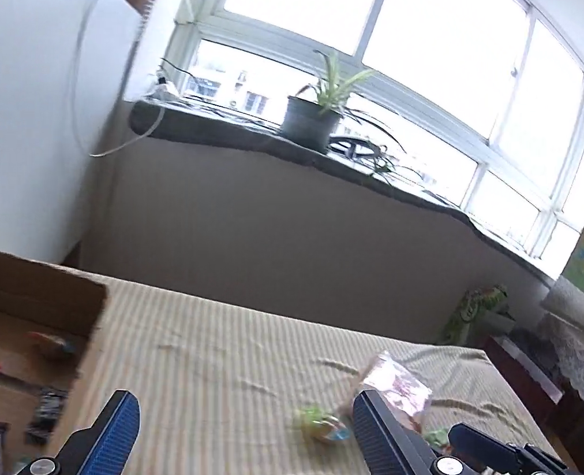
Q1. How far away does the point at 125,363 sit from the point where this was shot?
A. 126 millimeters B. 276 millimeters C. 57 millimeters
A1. B

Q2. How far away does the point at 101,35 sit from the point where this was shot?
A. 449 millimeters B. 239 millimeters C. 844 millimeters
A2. A

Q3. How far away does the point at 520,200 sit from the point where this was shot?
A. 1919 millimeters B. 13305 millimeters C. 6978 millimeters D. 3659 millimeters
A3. A

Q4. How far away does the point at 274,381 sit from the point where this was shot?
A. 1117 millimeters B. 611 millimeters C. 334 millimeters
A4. C

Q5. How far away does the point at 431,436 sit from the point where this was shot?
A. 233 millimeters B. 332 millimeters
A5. B

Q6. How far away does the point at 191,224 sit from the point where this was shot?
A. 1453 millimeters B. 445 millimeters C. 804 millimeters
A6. C

